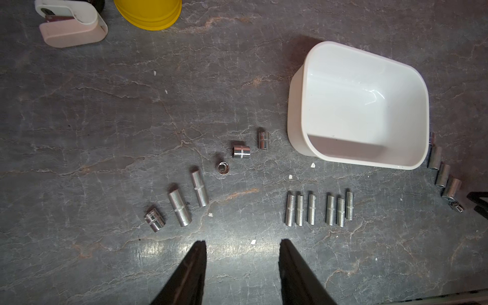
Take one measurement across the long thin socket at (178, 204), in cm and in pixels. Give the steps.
Actual span ≈ 4.8 cm
Edge pixels: (172, 191), (187, 224)
Apparent span = √((187 - 172)² + (224 - 191)²) = 36 px
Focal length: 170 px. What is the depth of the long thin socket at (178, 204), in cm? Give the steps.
Depth = focal length · actual span / apparent span = 170 · 4.8 / 36 = 22.7 cm
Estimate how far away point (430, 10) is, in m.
0.411
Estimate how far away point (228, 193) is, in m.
0.266
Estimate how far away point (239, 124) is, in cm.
27.7
